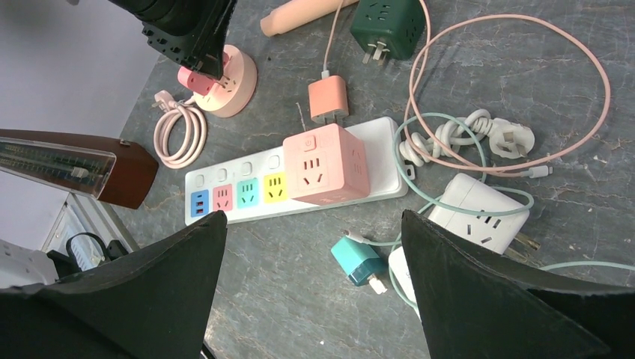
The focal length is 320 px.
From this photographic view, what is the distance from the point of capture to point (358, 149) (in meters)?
0.309

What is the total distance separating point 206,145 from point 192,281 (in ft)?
1.350

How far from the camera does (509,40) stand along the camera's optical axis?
30.6 centimetres

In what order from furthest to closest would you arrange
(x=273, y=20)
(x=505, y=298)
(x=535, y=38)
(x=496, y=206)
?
(x=273, y=20), (x=535, y=38), (x=496, y=206), (x=505, y=298)

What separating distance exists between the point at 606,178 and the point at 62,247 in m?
0.858

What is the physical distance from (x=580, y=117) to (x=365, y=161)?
0.604 ft

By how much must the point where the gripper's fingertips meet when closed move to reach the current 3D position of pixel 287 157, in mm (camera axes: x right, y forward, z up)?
(-26, 152, 39)

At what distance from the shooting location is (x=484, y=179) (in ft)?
0.955

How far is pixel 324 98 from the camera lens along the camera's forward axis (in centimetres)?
36.6

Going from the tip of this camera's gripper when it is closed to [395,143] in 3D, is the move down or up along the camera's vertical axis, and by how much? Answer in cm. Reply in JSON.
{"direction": "up", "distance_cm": 5.3}

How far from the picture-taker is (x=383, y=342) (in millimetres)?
317

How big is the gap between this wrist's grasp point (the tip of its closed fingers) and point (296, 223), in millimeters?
243

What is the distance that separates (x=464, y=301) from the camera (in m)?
0.086

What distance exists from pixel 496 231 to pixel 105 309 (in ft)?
0.795

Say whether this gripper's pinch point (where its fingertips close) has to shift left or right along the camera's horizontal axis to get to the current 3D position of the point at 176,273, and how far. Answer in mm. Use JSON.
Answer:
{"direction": "left", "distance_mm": 41}

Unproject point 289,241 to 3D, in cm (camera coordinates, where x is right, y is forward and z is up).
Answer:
(-3.2, 39.0, -7.3)

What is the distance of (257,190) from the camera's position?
388 mm

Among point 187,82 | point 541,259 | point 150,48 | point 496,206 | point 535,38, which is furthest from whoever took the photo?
point 150,48

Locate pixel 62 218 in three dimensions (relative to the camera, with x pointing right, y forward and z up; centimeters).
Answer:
(-53.2, 67.2, -8.0)

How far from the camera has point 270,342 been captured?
379 mm

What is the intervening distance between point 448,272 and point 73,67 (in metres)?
0.704

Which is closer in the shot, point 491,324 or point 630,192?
point 491,324

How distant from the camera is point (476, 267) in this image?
0.082m

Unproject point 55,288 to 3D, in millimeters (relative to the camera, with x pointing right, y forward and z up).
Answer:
(-50, 62, -21)

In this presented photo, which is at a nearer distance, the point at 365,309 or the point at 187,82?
the point at 365,309

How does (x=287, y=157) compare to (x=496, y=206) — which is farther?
(x=287, y=157)

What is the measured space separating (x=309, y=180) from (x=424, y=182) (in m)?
0.119
